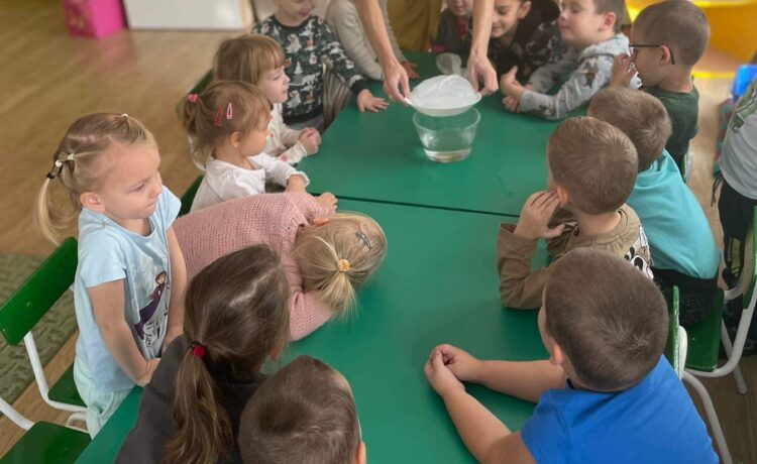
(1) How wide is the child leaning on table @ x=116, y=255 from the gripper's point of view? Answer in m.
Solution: 0.27
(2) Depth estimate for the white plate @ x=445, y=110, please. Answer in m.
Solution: 2.82
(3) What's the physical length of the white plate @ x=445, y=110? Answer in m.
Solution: 0.20
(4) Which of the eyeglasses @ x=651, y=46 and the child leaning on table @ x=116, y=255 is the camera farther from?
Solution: eyeglasses
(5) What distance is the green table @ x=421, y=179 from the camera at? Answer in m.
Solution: 2.78
